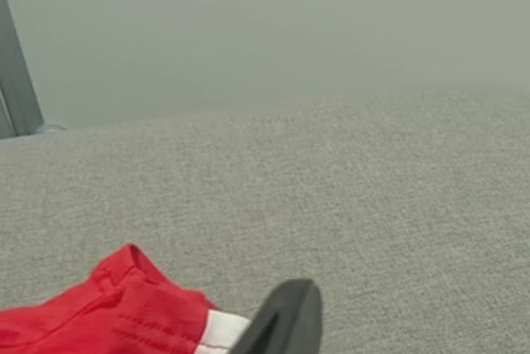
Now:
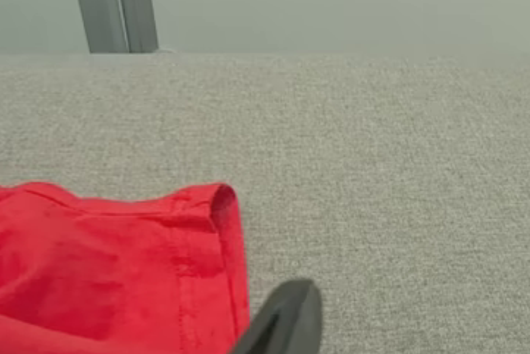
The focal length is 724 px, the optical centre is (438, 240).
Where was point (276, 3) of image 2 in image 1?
[161, 63]
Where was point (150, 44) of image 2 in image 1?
[34, 121]
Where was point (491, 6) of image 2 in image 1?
[376, 39]
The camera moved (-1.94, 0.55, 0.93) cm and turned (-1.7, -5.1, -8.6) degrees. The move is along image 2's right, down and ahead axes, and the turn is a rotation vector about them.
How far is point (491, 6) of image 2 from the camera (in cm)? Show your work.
Match in image 1: (376, 39)
Lens distortion: small
With the camera's turn undone = (376, 39) rotated by (1.7, 5.1, 8.6) degrees = (473, 14)
Disparity in x = 473 - 491 = -18 px
Pixels from centre = 473 - 438 = 35 px
Depth = (focal length * move right - pixels from centre * move ahead) / disparity = (724 * (-1.94) - 35 * 0.93) / (-18) = (-1404.56 - 32.55) / (-18) = -1437.11 / (-18) = 79.8 cm
